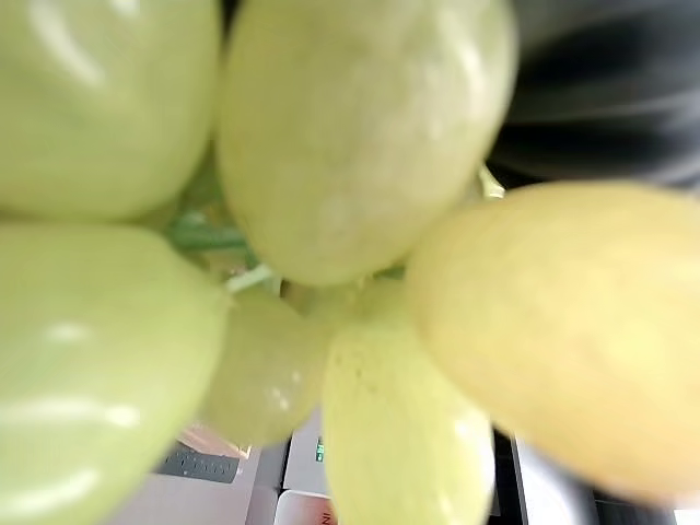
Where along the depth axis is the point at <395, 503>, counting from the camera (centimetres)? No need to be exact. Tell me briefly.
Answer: About 7 centimeters.
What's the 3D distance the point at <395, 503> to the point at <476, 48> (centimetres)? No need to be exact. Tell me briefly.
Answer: About 8 centimeters, straight-line.
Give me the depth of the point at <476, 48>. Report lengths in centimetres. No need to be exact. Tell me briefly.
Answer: 5 centimeters from the camera.
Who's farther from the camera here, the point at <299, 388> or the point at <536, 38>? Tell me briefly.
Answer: the point at <299, 388>
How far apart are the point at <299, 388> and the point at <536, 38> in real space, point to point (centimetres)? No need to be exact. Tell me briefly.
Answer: Roughly 7 centimeters in a straight line.
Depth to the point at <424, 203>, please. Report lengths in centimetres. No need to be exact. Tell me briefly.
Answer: 6 centimeters or so.
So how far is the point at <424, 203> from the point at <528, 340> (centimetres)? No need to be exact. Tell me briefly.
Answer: ~3 centimeters
